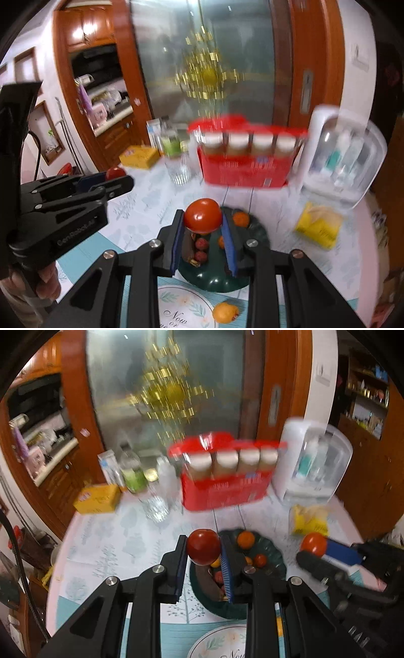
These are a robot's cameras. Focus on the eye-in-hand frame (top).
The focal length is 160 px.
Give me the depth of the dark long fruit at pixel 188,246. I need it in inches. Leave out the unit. 13.4
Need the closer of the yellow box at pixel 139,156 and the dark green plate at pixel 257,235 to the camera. dark green plate
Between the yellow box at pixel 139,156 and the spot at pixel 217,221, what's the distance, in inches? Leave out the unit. 24.3
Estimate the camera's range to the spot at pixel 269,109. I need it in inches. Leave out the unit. 20.1
